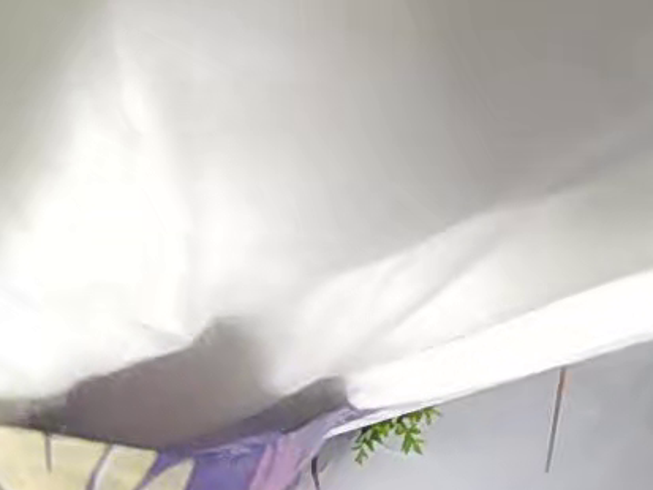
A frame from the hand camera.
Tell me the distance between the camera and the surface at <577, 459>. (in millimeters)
714 mm
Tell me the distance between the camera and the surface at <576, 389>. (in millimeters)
739 mm
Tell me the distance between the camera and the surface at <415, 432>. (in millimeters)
859 mm
